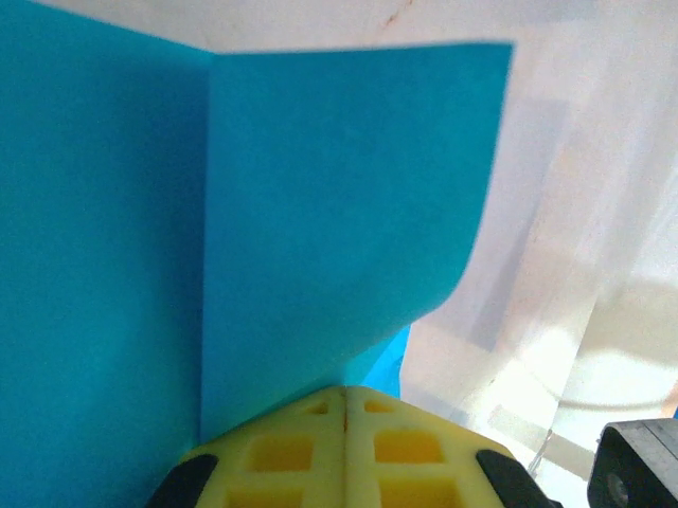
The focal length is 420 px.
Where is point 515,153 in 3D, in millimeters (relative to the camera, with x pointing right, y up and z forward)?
(58, 33, 138)

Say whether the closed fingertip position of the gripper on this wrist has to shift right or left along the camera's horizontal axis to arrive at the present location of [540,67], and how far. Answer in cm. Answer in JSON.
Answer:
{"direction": "right", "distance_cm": 6.2}

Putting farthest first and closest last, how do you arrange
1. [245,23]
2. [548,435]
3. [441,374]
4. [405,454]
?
[548,435] > [441,374] > [405,454] > [245,23]

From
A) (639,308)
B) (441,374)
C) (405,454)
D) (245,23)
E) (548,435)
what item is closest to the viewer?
(245,23)

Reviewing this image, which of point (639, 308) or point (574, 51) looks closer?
point (574, 51)

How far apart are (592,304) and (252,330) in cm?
54.9

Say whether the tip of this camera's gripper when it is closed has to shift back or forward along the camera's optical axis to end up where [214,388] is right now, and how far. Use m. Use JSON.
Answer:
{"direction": "back", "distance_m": 0.022}

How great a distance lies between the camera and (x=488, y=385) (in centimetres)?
21.1

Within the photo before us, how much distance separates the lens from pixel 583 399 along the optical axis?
61.8cm

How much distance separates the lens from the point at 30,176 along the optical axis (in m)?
0.039

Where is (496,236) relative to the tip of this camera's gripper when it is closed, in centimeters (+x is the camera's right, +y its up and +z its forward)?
(5.4, 4.1, 5.5)

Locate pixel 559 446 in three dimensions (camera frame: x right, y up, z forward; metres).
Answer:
(0.343, -0.300, 0.642)

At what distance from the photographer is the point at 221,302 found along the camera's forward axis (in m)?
0.066

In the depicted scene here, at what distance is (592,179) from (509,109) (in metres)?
0.175

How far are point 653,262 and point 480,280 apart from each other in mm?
550

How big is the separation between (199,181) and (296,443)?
0.154 ft

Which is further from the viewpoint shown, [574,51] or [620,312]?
[620,312]

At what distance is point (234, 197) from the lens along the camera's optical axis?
0.060m

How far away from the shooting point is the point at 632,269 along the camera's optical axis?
22.39 inches

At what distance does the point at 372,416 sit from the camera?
76 millimetres

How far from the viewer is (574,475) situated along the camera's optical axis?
0.631 metres

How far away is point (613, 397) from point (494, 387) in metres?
0.504

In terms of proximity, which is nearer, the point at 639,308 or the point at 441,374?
the point at 441,374

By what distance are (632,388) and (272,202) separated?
2.280 ft

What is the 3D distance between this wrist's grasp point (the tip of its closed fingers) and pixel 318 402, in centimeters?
1.4

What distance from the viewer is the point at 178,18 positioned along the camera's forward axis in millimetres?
45

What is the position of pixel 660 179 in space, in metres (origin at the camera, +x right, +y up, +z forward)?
(0.424, 0.098, 0.545)
